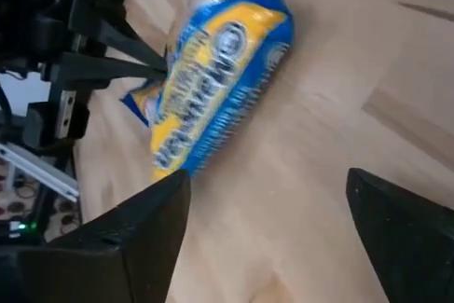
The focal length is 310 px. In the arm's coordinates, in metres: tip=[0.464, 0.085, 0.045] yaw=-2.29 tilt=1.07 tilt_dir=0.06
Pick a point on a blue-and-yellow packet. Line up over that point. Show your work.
Blue-and-yellow packet: pixel (228, 47)
Going straight down, the gripper lands at: (346, 195)
Offset right in the image ≈ -0.038 m
Offset up in the image ≈ 0.080 m
Image right, in the arm's axes = (cos(yaw), sin(yaw)) = (cos(-2.29), sin(-2.29)) = (-0.659, -0.752)
Image up, in the arm's axes = (-sin(yaw), cos(yaw)) = (0.752, -0.659)
Move = offset right × image right + offset up × image up = -0.038 × (-0.659, -0.752) + 0.080 × (0.752, -0.659) = (0.085, -0.024) m
Target = tip + move = (0.464, 0.085) + (0.085, -0.024) = (0.549, 0.061) m
Length of the move = √(0.085² + (-0.024)²) = 0.088 m
Lined up to begin with (within 0.02 m)? 0.088 ≥ 0.02, so no
